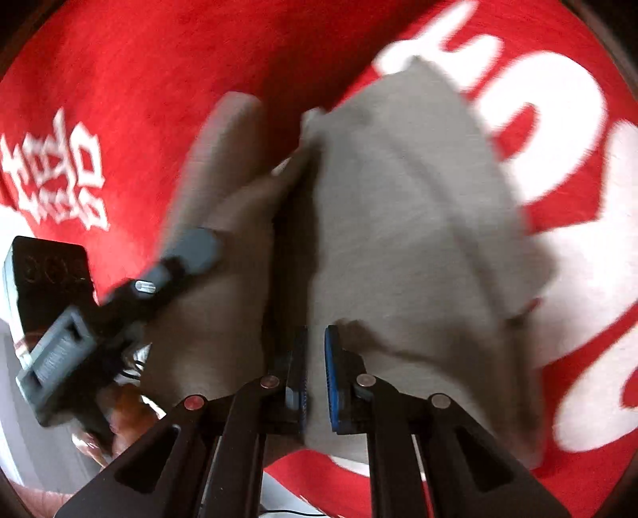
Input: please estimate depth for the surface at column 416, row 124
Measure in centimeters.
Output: 10.8 centimeters
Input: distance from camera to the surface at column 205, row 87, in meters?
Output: 0.151 meters
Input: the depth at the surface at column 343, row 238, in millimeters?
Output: 138 millimeters
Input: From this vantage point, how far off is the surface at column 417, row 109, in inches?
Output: 4.2 inches
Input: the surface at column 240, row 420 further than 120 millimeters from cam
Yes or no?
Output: no
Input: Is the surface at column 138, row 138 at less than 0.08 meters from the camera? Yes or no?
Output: no
